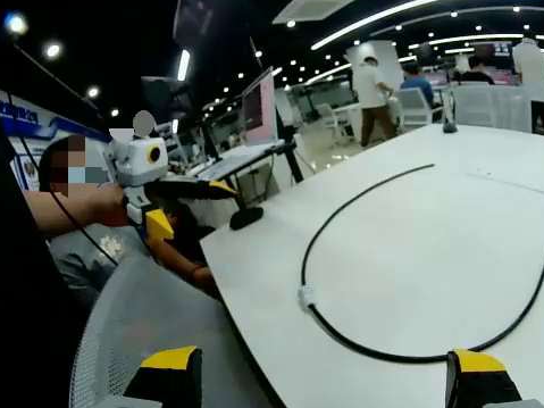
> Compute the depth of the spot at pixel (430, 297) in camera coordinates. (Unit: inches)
8.2in
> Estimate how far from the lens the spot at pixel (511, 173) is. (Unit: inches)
12.8in
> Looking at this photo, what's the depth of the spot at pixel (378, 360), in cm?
17.4cm
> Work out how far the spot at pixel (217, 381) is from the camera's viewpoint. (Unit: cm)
21.5cm
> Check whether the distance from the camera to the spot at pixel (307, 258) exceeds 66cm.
no
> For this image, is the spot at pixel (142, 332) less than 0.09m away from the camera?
no
